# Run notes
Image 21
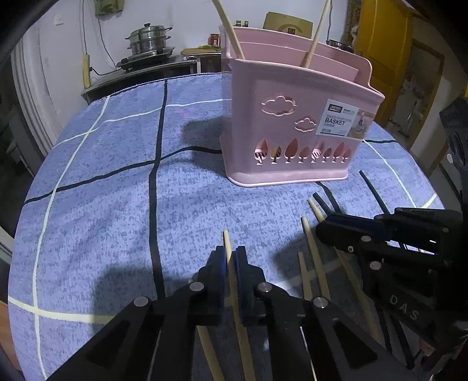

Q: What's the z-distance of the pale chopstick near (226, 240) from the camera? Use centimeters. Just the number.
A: 13.1
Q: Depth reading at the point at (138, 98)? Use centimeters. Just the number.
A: 30.0
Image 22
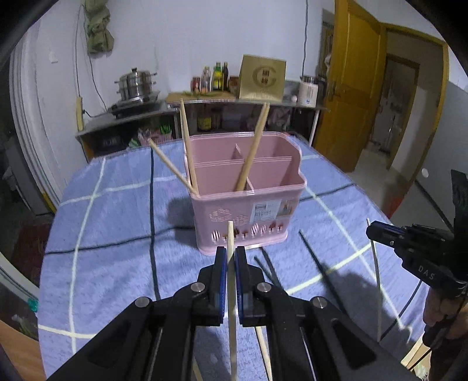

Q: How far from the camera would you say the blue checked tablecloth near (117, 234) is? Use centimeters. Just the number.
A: 26.5
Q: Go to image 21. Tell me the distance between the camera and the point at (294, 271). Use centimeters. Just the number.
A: 12.0
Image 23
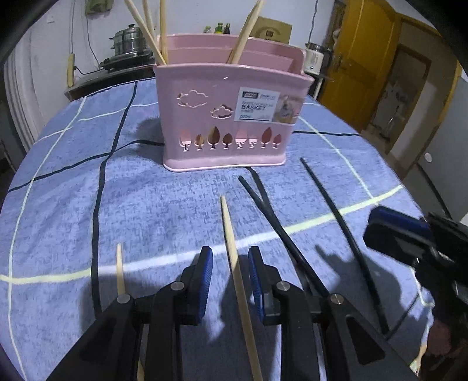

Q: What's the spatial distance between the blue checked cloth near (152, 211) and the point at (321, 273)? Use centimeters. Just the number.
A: 15.7
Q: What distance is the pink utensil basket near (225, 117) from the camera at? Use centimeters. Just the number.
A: 14.9
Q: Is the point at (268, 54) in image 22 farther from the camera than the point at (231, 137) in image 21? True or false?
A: true
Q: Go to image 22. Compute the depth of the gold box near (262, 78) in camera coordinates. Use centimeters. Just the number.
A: 91.5
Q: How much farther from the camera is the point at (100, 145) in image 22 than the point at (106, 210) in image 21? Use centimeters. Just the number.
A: 86.4
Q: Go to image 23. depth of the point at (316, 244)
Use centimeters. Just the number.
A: 14.9
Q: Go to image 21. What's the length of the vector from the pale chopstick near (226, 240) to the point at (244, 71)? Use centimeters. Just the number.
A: 11.7
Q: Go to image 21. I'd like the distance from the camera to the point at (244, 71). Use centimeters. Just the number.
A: 8.8
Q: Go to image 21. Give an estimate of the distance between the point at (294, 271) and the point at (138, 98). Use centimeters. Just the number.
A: 41.4
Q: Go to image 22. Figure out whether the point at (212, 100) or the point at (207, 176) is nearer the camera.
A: point at (207, 176)
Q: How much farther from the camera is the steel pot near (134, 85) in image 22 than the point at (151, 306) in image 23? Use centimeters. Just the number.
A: 78.7
